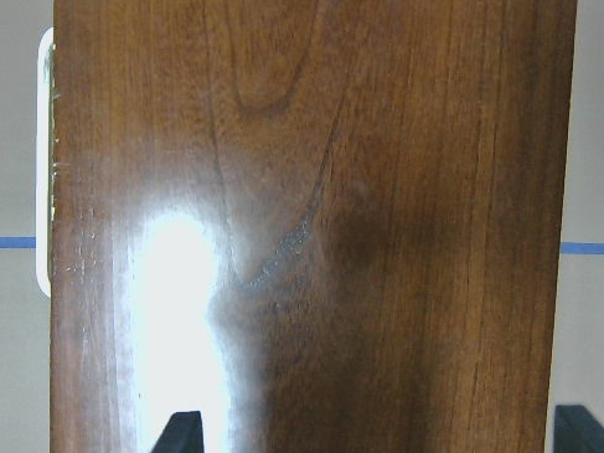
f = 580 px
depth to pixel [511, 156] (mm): 285
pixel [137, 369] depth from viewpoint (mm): 306
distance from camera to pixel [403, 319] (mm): 297
